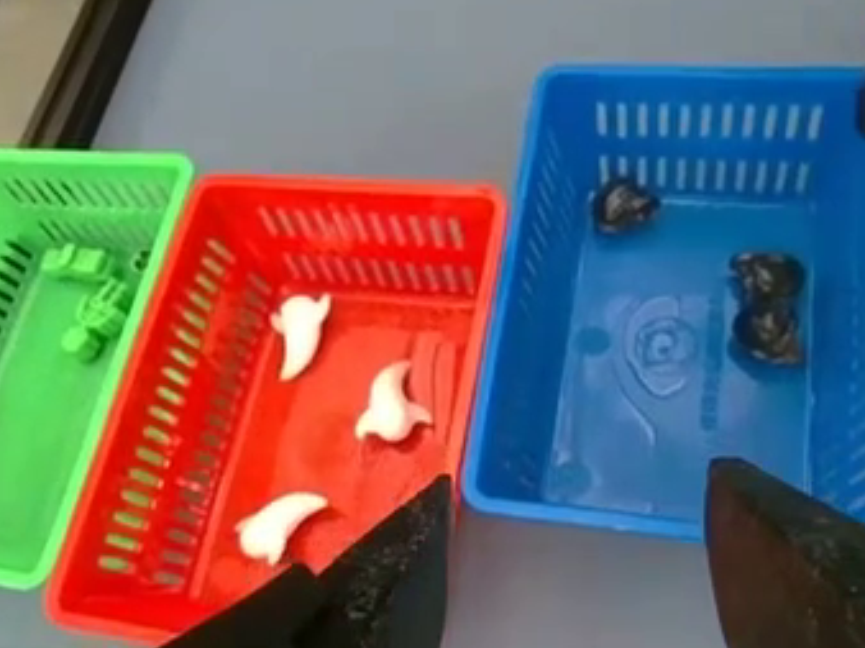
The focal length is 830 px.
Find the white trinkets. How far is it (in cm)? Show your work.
Pixel: (387, 408)
Edge pixels: (374, 379), (399, 440)
Size in the image = √((399 - 374)² + (440 - 379)²) = 66 px
Physical size ≈ 2.4 cm
Depth = focal length × physical size / size in the image = 830 × 2.4 / 66 = 30.2 cm
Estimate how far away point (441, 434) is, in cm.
29.2
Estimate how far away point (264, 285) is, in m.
0.32
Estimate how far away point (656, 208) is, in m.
0.31
